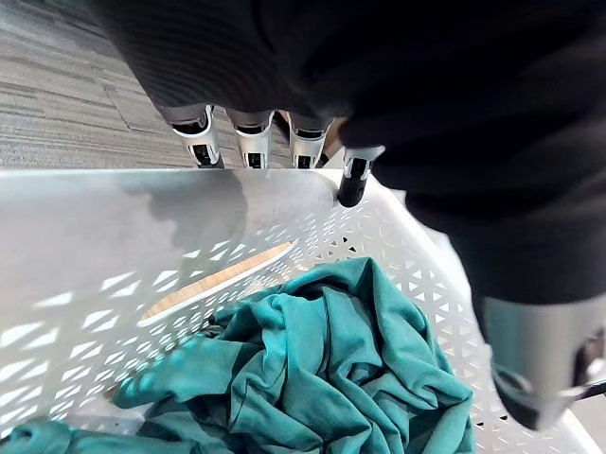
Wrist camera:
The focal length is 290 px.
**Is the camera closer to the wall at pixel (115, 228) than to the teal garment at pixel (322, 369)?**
Yes.

